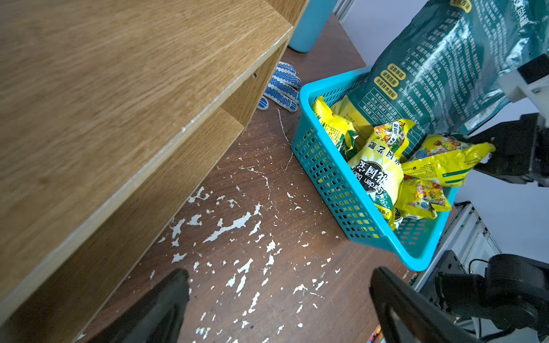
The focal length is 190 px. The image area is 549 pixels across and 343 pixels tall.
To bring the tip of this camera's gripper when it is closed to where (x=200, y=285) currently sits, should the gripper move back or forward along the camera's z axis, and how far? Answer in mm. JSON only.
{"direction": "forward", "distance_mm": 121}

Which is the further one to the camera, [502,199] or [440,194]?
[502,199]

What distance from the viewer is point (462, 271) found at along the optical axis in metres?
0.41

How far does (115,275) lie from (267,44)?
0.762 ft

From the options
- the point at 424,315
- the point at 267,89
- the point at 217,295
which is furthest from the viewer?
the point at 267,89

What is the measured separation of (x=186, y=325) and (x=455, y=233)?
0.60 metres

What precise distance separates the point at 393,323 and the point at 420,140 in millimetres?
301

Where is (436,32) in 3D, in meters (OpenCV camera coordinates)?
(0.200, -0.160, 0.240)

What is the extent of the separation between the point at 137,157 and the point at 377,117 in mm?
304

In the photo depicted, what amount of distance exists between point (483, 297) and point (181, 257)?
45.4 cm

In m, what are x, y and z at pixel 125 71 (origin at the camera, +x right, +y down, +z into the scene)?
(-0.072, -0.044, 0.092)

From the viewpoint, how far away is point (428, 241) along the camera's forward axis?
0.834 ft

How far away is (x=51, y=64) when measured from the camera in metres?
0.08

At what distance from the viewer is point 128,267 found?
18.4 cm

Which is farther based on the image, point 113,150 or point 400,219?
point 400,219

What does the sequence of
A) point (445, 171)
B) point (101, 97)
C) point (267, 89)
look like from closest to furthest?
point (101, 97), point (445, 171), point (267, 89)

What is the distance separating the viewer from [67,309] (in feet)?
0.52

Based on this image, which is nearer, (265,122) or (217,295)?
(217,295)

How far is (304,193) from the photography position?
32.4cm

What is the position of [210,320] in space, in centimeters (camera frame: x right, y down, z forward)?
(-7.1, 15.4, 20.8)

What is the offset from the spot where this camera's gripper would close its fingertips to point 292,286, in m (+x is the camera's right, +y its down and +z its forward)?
(0.022, 0.097, 0.163)

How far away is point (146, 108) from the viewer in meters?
0.09

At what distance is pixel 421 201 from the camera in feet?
0.91

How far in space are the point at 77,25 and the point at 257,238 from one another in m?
0.24

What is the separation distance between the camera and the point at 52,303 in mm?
156

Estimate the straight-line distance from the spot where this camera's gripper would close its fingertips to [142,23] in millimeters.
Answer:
146

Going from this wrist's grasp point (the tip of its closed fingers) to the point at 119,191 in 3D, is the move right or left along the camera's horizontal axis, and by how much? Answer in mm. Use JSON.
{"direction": "left", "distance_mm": 60}
